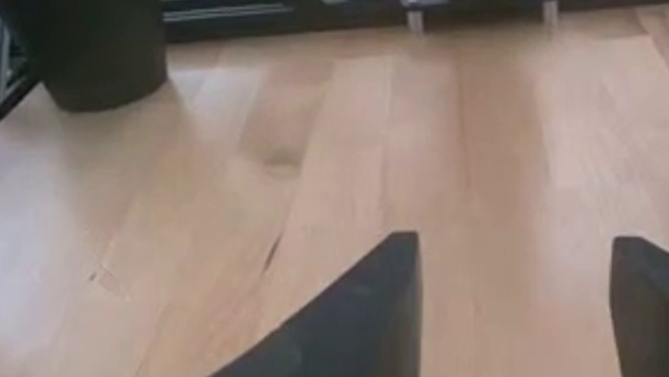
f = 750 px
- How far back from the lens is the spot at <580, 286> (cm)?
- 32.3 centimetres
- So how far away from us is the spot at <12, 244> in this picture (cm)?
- 43.4 centimetres
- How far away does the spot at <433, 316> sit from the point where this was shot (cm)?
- 32.7 centimetres
